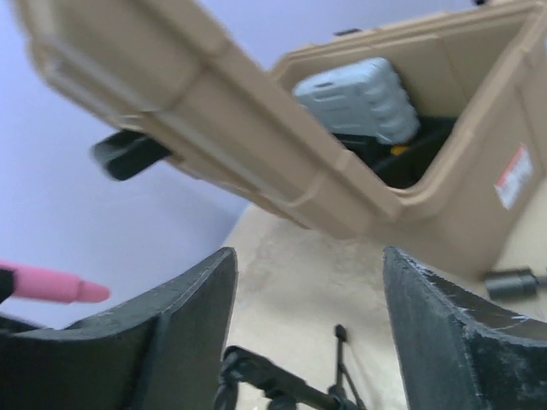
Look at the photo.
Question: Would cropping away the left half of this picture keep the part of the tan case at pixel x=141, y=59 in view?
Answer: No

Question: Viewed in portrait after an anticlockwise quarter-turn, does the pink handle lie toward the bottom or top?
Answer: Bottom

